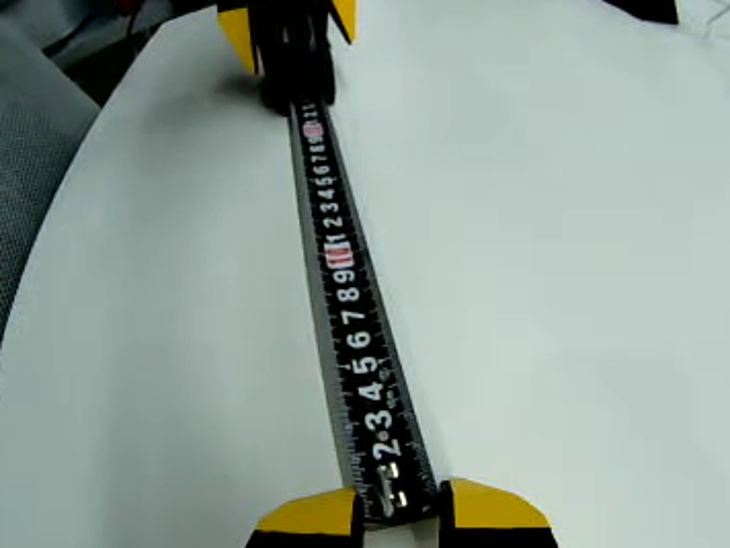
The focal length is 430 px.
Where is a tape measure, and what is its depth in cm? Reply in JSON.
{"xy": [378, 427], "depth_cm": 13.0}
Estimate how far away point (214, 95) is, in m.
0.295
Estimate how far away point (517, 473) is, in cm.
12.9
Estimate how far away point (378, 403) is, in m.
0.137
